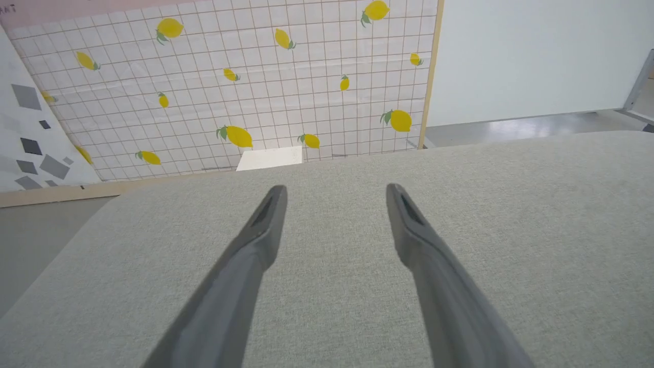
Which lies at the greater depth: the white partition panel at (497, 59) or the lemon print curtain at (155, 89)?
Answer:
The white partition panel.
